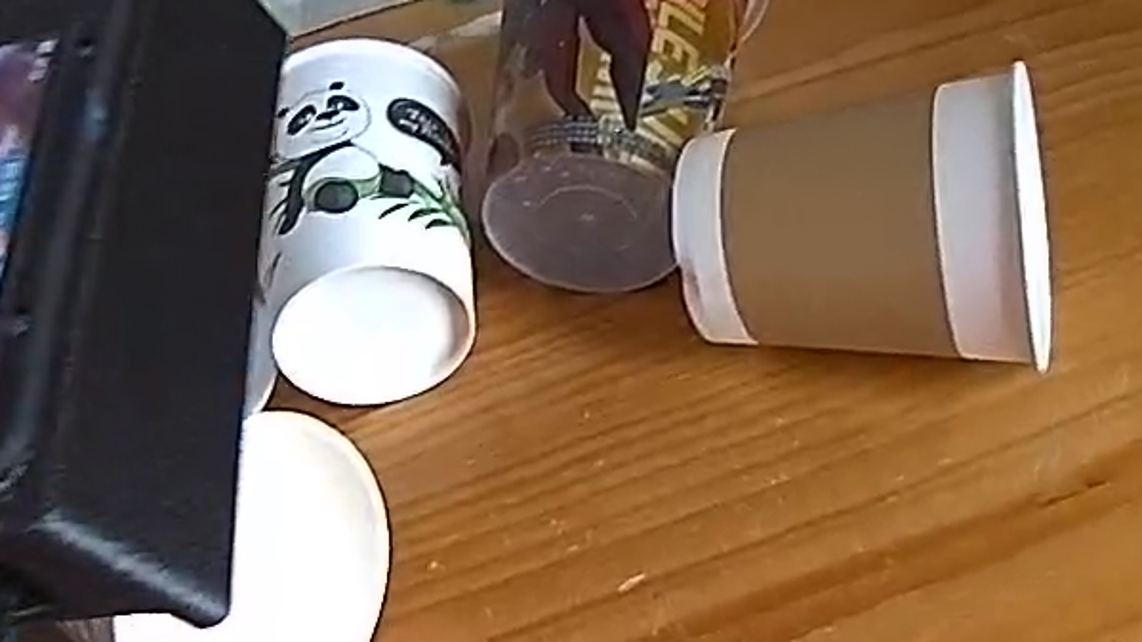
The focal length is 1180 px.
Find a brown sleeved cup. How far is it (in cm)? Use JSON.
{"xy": [881, 231], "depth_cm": 24.7}
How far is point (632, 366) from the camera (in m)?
0.31
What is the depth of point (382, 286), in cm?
29.0
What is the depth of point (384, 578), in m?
0.27
